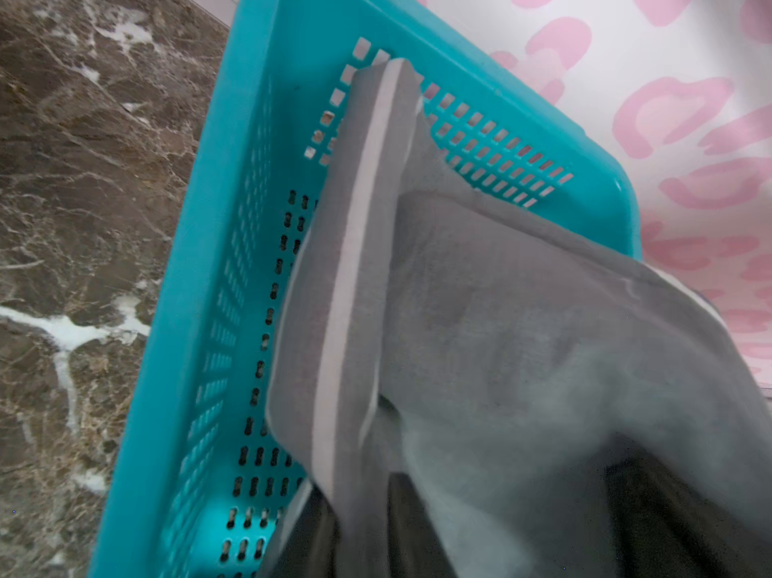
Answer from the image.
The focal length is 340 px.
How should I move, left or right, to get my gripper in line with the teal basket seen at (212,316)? Should be left.
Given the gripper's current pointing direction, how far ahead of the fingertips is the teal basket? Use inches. 1.0 inches in the pointing direction.
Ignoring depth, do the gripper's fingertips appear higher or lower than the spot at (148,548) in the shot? In the shot, the gripper's fingertips appear higher than the spot at (148,548).
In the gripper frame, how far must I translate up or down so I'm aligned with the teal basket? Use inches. Roughly 1.5 inches up.
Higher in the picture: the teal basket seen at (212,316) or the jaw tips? In the picture, the teal basket seen at (212,316) appears higher than the jaw tips.
